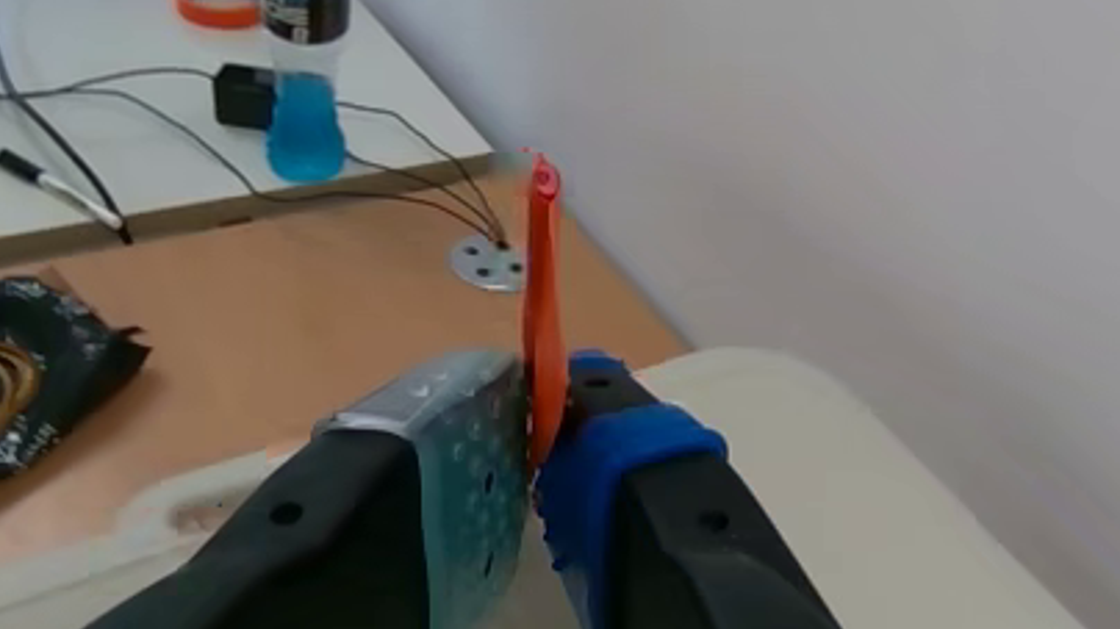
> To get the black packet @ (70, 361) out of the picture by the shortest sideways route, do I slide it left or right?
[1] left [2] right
[1] left
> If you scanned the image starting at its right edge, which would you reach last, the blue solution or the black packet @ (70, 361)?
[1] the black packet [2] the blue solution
[1] the black packet
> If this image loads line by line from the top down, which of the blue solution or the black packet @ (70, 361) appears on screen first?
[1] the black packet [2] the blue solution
[2] the blue solution
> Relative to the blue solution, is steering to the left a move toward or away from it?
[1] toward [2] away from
[1] toward
